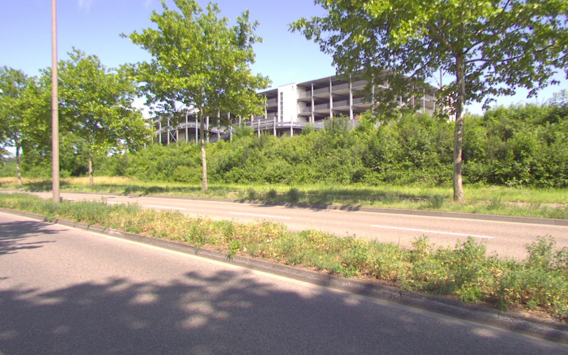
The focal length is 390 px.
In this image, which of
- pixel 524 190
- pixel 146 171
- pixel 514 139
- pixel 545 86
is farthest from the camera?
pixel 146 171

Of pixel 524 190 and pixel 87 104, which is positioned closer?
pixel 524 190

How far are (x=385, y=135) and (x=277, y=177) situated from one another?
1050 centimetres

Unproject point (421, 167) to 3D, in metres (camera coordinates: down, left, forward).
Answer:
(-0.69, -9.80, 27.25)

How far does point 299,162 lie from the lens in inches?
1425

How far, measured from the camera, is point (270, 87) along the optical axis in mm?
25918

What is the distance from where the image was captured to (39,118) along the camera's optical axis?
106ft

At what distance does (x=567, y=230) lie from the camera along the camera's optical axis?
29.1ft

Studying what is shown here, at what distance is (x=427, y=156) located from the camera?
27.2 metres

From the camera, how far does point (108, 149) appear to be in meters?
32.7

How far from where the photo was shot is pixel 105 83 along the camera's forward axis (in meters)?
33.4

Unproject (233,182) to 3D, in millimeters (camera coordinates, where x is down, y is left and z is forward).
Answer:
(436, 4988, 39447)

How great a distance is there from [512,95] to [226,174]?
30.1 m

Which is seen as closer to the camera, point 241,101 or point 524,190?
point 524,190

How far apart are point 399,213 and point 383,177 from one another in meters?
15.7

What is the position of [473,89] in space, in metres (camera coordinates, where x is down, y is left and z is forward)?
(-3.44, -7.64, 15.25)

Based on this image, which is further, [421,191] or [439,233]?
[421,191]

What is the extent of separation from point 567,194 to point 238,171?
28.5 meters

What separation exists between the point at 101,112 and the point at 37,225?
22187 millimetres

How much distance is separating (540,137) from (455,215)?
1639 cm

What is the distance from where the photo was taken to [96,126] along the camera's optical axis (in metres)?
34.8

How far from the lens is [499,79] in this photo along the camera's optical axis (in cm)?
1371

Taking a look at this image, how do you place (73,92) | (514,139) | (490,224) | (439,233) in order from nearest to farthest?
(439,233) → (490,224) → (514,139) → (73,92)
